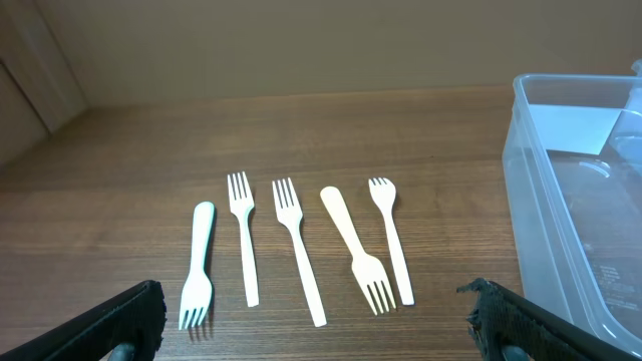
Aligning the TCP with the pale handle at (331, 195) requires a shift to the right.
The lateral shift required before the jaws line up with the white fork at (242, 201) is 9.2 cm to the left.
Along the gripper's pointing direction, the white fork at (242, 201) lies ahead of the fingertips by 25.6 cm.
Measured along the approach axis, the fingertips are short of the pale handle at (331, 195) by 25.5 cm.
